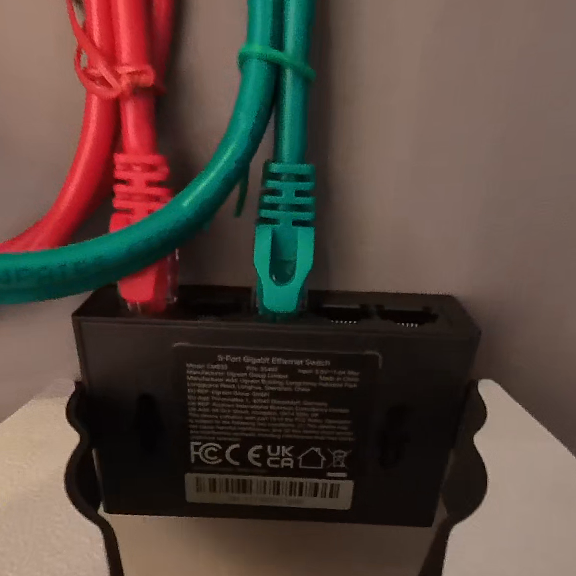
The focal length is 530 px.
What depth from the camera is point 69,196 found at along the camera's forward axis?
0.113m

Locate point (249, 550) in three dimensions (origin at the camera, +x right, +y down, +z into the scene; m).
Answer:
(-0.012, 0.085, 0.157)

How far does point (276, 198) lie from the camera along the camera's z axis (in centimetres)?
10.8

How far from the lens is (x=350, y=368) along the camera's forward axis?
11.2cm

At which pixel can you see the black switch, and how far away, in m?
(275, 436), 0.116 m

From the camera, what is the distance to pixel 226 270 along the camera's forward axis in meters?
0.129

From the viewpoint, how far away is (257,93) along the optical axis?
0.104 meters

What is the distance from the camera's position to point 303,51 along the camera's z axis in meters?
0.104

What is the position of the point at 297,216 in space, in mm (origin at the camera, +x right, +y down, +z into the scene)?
(2, -12, 109)

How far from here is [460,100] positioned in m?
0.120

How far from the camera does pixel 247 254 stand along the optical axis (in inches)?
5.03
